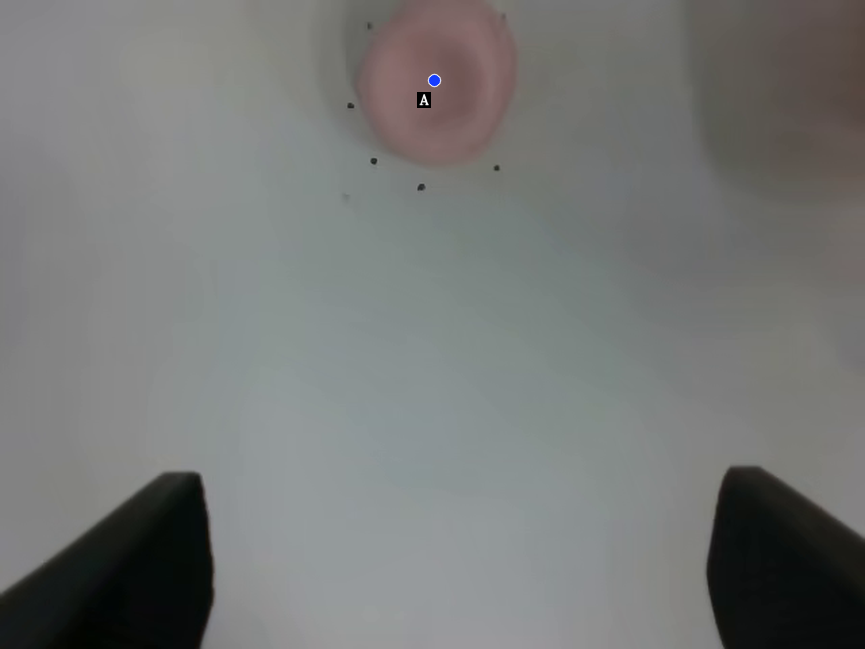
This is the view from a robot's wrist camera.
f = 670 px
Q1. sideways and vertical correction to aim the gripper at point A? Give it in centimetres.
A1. Left by 0.1 cm, up by 6.2 cm.

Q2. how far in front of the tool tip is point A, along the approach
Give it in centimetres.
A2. 21.6 cm.

